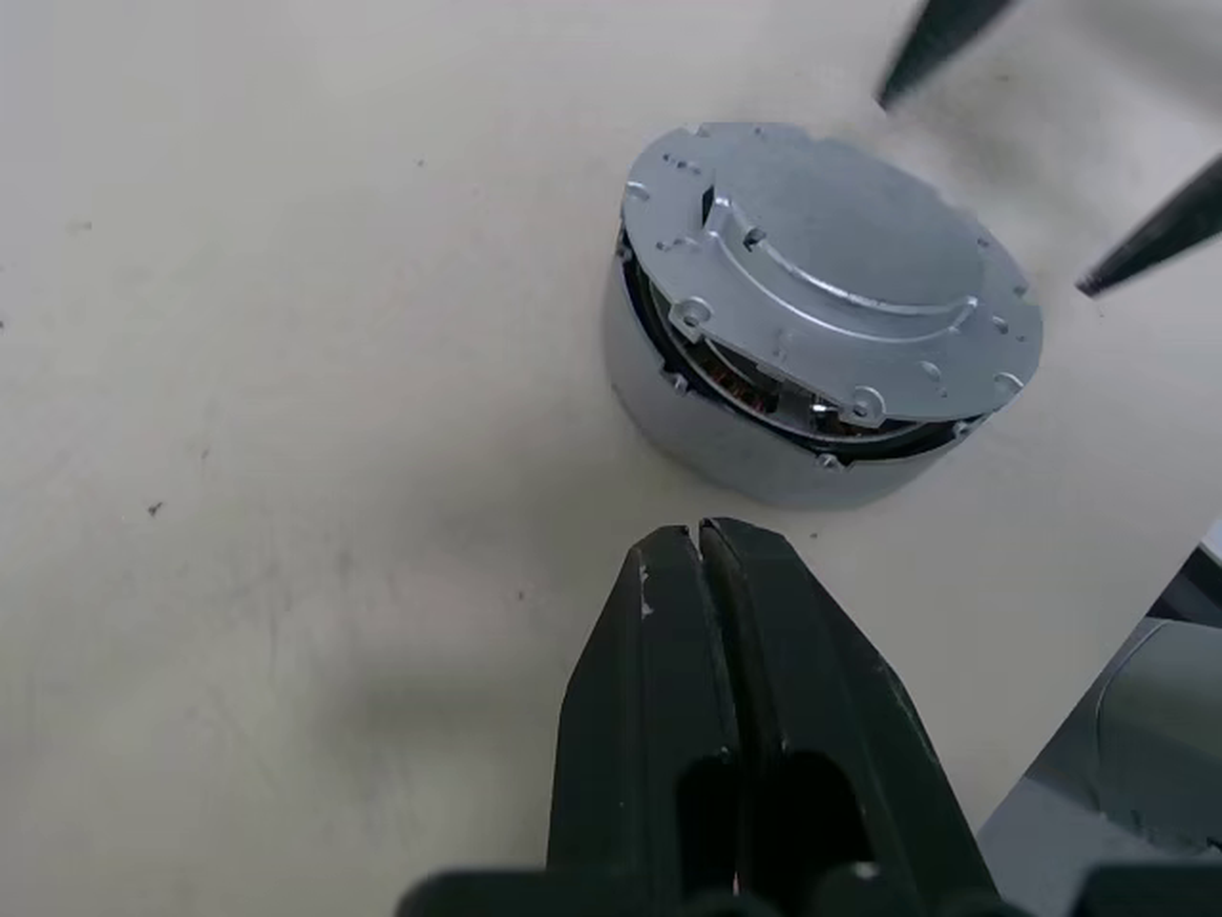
(1) Width across the motor housing, please.
Solution: 7.7 cm
(2) From this vantage point, how far off is the lid?
Solution: 13.7 cm
(3) Tell me the distance from the camera to the spoked rotor.
Solution: 14.1 cm
